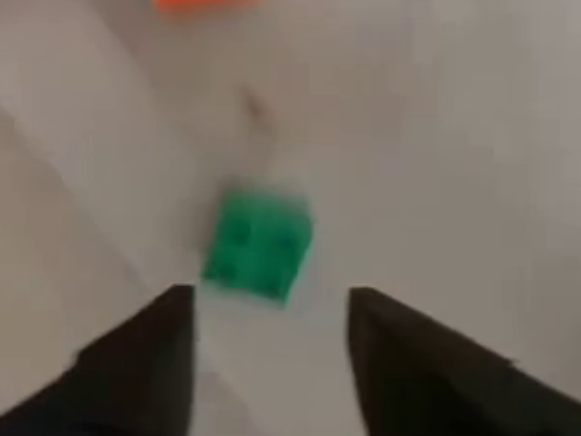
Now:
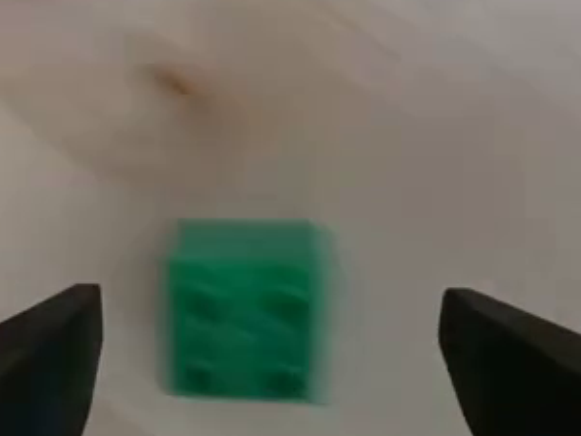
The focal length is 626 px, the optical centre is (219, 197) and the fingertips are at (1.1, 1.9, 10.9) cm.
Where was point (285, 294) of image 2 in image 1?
[291, 233]
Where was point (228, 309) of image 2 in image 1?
[250, 240]
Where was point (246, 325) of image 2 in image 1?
[259, 250]
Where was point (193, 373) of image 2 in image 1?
[226, 270]
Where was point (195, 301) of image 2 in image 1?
[233, 232]
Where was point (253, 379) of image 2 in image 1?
[256, 282]
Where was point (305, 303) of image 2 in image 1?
[295, 244]
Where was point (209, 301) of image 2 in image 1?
[241, 234]
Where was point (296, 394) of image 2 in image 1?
[278, 295]
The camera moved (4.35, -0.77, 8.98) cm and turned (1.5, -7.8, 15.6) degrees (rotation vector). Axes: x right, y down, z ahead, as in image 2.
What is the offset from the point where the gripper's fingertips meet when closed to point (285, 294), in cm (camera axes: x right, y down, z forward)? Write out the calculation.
Match in image 1: (291, 233)
Lens distortion: small
With the camera's turn undone = (291, 233) rotated by (-1.5, 7.8, -15.6) degrees = (388, 217)
Shift in x = 388 - 285 = 103 px
Pixels from centre = 388 - 219 = 169 px
Depth = (focal length × move right - pixels from centre × move ahead) / shift = (626 × 4.35 - 169 × 8.98) / 103 = (2723.1 - 1517.62) / 103 = 1205.48 / 103 = 11.7 cm
Right of the camera = (x - centre x) × depth / focal length = (285 - 219) × 11.7 / 626 = 1.2 cm
Down from the camera = (y - centre y) × depth / focal length = (294 - 197) × 11.7 / 626 = 1.8 cm
Offset = (right, down, depth) - fingertips = (1.2, 1.8, 11.7) - (1.1, 1.9, 10.9) = (0.1, -0.1, 0.8) cm
Between the fingers? maybe
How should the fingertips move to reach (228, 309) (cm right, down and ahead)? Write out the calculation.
Match in image 1: (250, 240)
Lens distortion: small
With the camera's turn undone = (250, 240) rotated by (-1.5, 7.8, -15.6) degrees = (349, 235)
Shift in x = 349 - 228 = 121 px
Pixels from centre = 349 - 219 = 130 px
Depth = (focal length × move right - pixels from centre × move ahead) / shift = (626 × 4.35 - 130 × 8.98) / 121 = (2723.1 - 1167.4) / 121 = 1555.7 / 121 = 12.9 cm
Right of the camera = (x - centre x) × depth / focal length = (228 - 219) × 12.9 / 626 = 0.2 cm
Down from the camera = (y - centre y) × depth / focal length = (309 - 197) × 12.9 / 626 = 2.3 cm
Offset = (right, down, depth) - fingertips = (0.2, 2.3, 12.9) - (1.1, 1.9, 10.9) = (-0.9, 0.4, 2.0) cm
Between the fingers? no
